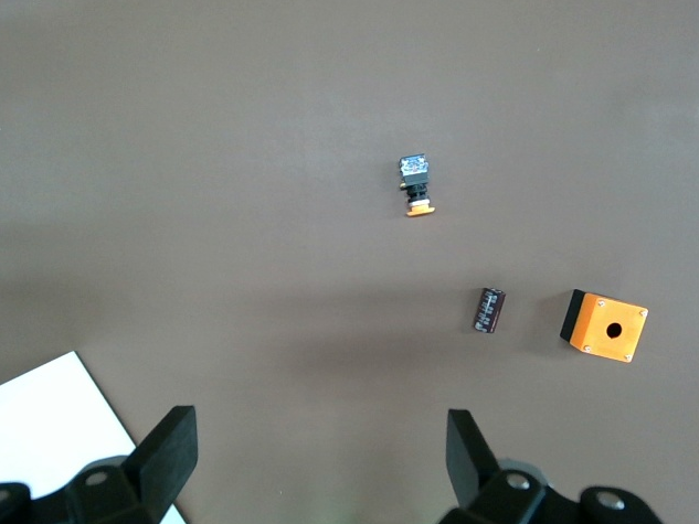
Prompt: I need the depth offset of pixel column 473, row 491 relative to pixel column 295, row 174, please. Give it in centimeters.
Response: -49.5 cm

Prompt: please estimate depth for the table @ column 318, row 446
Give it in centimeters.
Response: 66.7 cm

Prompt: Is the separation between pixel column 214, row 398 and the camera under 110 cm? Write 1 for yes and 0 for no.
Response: 1

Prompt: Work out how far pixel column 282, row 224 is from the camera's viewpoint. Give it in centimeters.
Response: 62.2 cm

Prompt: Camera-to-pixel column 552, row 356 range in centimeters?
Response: 63.7 cm

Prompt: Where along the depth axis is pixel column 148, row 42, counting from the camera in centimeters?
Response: 59.3 cm

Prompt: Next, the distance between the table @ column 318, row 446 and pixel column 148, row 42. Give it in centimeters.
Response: 64.2 cm

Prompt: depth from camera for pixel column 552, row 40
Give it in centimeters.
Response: 57.7 cm

